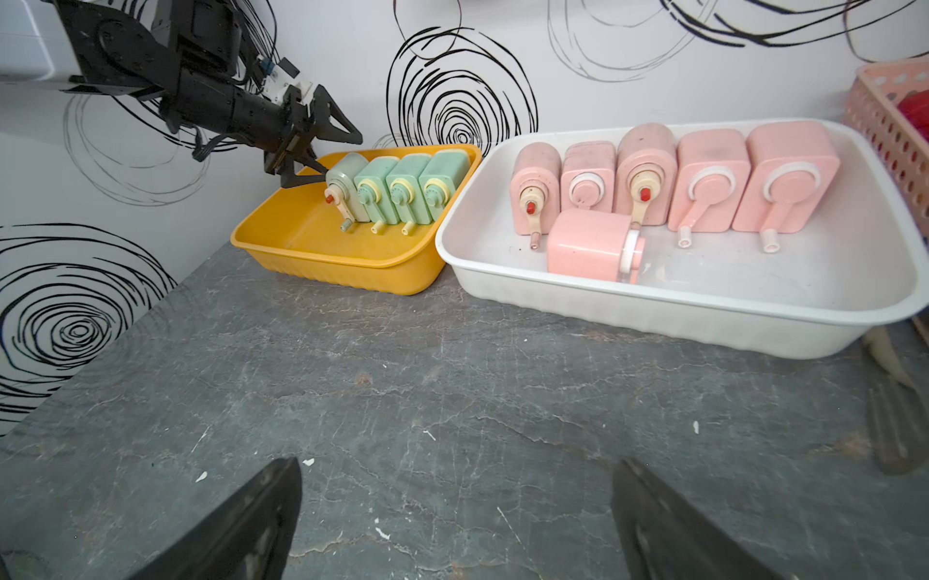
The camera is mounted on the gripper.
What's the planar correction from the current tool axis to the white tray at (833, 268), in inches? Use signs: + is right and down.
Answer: 12.7, 0.8
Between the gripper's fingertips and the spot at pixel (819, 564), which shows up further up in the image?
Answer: the gripper's fingertips
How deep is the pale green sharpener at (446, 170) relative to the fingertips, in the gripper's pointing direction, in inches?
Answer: 15.0
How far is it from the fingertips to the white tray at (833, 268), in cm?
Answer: 37.6
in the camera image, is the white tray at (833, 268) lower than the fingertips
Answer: no
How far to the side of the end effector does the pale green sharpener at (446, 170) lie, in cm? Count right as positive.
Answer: -1.4
